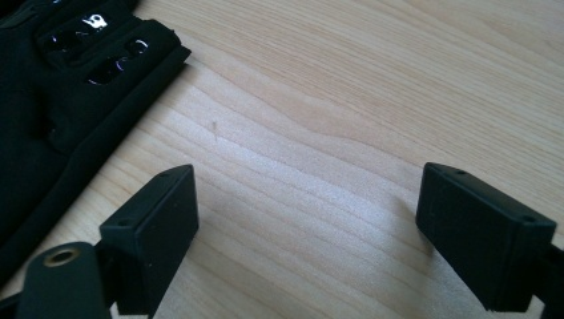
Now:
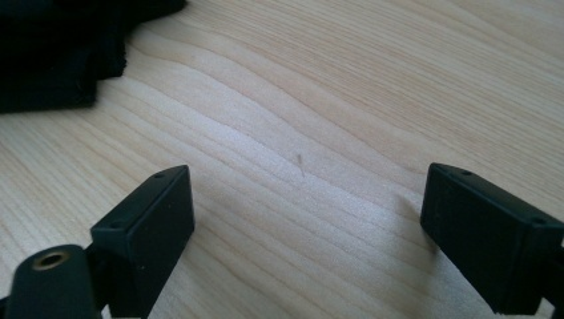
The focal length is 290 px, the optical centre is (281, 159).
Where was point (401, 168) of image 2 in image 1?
[307, 130]
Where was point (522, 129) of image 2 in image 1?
[424, 94]
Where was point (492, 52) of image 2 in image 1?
[407, 27]
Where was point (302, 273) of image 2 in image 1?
[205, 223]
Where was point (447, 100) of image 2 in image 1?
[359, 70]
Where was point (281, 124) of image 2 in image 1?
[201, 96]
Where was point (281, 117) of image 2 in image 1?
[202, 90]
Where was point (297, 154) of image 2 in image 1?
[213, 122]
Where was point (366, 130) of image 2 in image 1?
[280, 99]
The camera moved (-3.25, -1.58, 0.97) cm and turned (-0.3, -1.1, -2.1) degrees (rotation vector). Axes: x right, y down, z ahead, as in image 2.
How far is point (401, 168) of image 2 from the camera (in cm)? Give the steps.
Same point in image 1: (307, 130)
Lens distortion: small
Without the rotation = (307, 130) rotated by (0.3, 1.1, 2.1) degrees = (314, 129)
Disparity in x = 314 - 401 = -87 px
Pixels from centre = 314 - 281 = 33 px
Depth = (focal length * move right - pixels from centre * move ahead) / disparity = (290 * (-3.25) - 33 * 0.97) / (-87) = (-942.5 - 32.01) / (-87) = -974.51 / (-87) = 11.2 cm
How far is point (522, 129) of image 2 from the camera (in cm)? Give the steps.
Same point in image 1: (424, 94)
Lens distortion: small
Without the rotation = (424, 94) rotated by (0.3, 1.1, 2.1) degrees = (434, 97)
Disparity in x = 434 - 522 = -88 px
Pixels from centre = 434 - 281 = 153 px
Depth = (focal length * move right - pixels from centre * move ahead) / disparity = (290 * (-3.25) - 153 * 0.97) / (-88) = (-942.5 - 148.41) / (-88) = -1090.91 / (-88) = 12.4 cm
